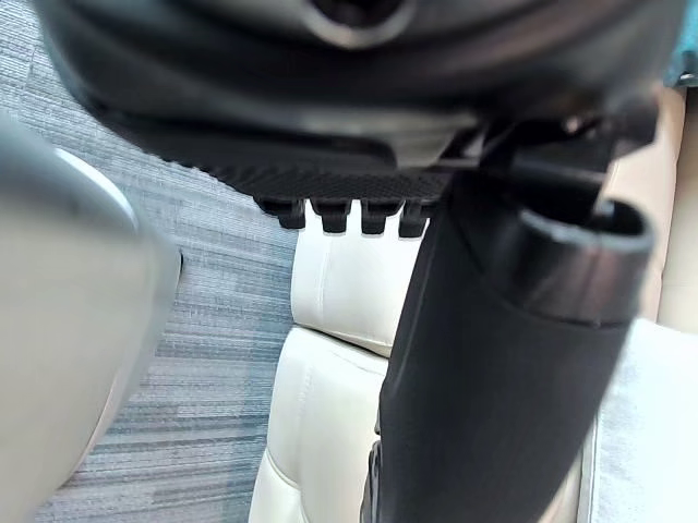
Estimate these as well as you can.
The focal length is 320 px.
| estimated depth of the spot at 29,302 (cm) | 17 |
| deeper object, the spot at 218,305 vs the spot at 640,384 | spot at 218,305 |
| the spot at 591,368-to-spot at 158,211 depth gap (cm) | 50 |
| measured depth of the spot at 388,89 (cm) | 5 |
